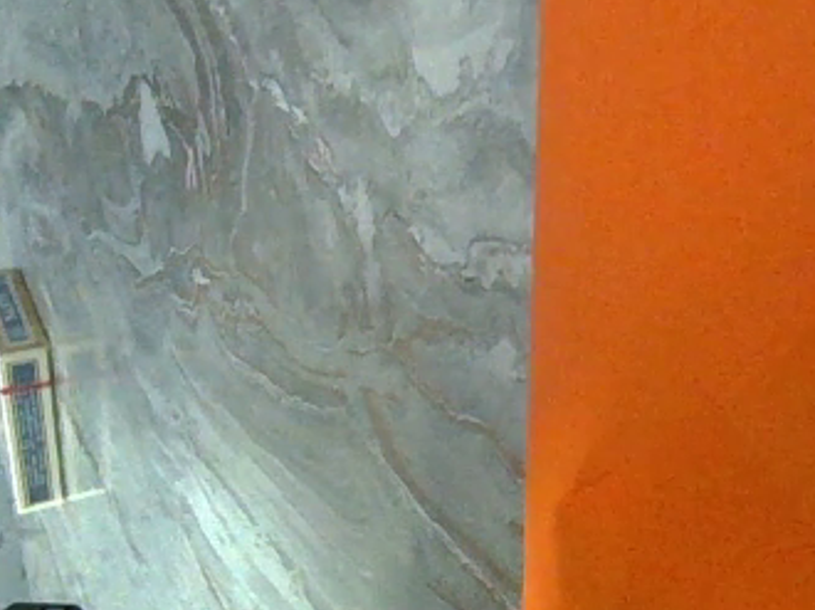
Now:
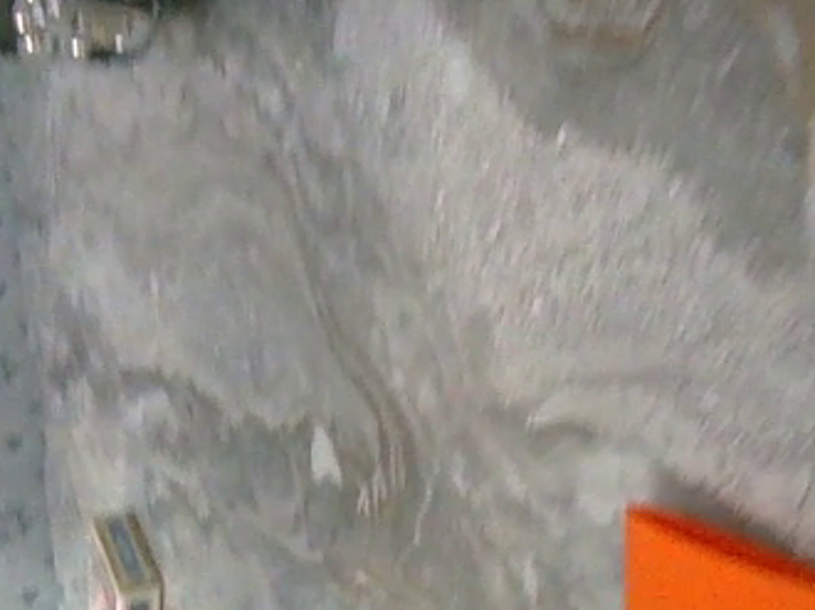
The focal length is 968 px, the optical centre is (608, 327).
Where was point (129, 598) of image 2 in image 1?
[9, 358]
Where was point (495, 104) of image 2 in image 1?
out of view
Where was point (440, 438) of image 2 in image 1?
[255, 39]
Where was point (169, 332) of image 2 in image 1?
[16, 29]
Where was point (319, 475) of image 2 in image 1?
[150, 152]
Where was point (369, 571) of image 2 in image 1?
[204, 266]
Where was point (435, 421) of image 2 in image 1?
[249, 15]
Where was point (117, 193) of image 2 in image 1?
out of view
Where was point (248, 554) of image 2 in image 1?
[105, 285]
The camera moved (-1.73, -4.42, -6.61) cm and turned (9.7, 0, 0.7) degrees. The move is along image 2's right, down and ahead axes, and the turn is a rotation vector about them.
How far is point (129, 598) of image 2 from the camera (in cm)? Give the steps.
In image 1: (9, 358)
Lens distortion: small
With the camera's turn undone = (9, 358) rotated by (-9.7, 0, -0.7) degrees = (-2, 532)
Disparity in x = -2 − 129 = -131 px
Pixels from centre = -2 − 608 = -610 px
Depth = (focal length × move right − pixels from centre × move ahead) ÷ disparity = (968 × (-1.73) − (-610) × (-6.61)) ÷ (-131) = (-1674.64 − 4032.1) ÷ (-131) = -5706.74 ÷ (-131) = 43.6 cm
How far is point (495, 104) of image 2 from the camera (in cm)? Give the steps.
In image 1: out of view, so can't triangulate
Depth by eye ≈ 19.4 cm
